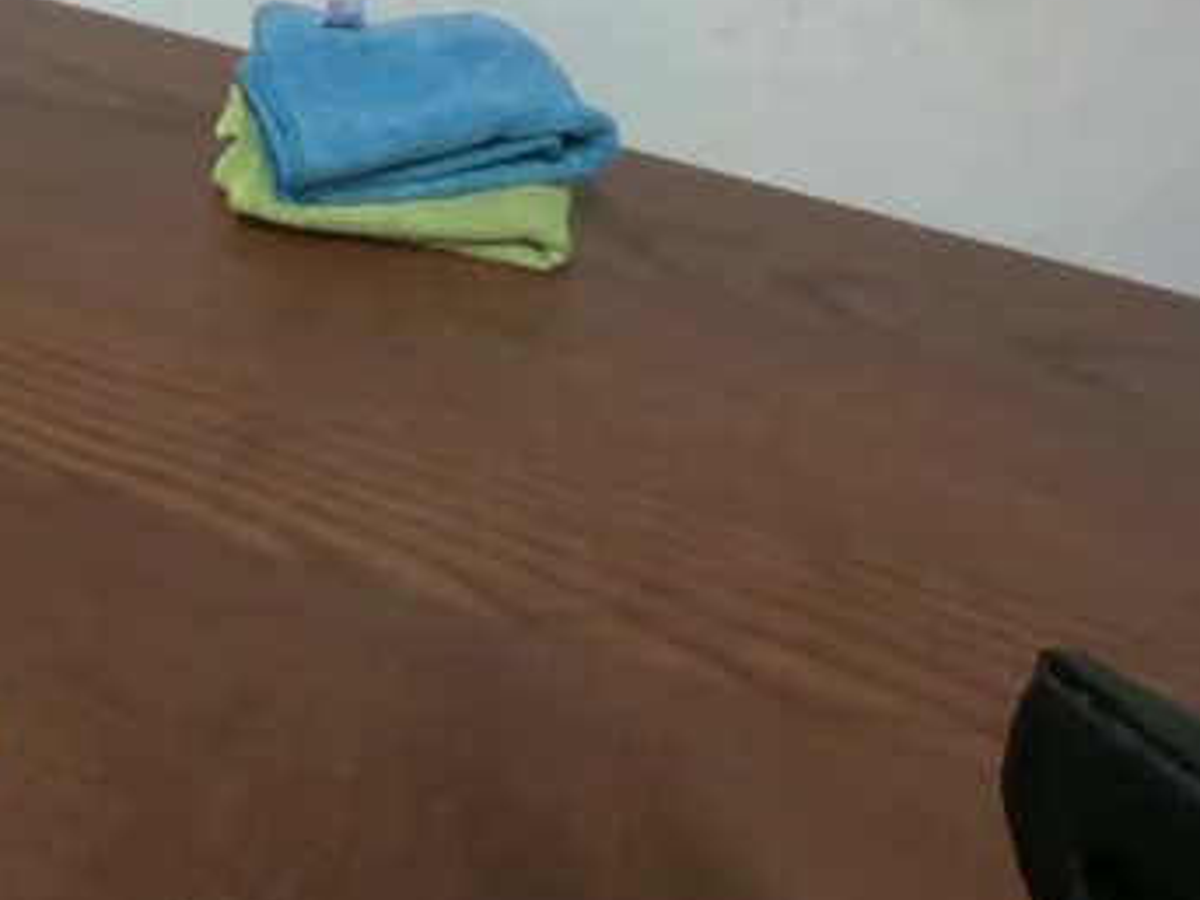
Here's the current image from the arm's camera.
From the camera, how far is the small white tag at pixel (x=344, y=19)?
~53.8 cm.
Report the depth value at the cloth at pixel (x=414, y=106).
~48.8 cm.
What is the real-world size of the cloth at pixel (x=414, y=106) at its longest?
~15.8 cm.
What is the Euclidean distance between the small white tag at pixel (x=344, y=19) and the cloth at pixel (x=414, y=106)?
~7.9 cm.
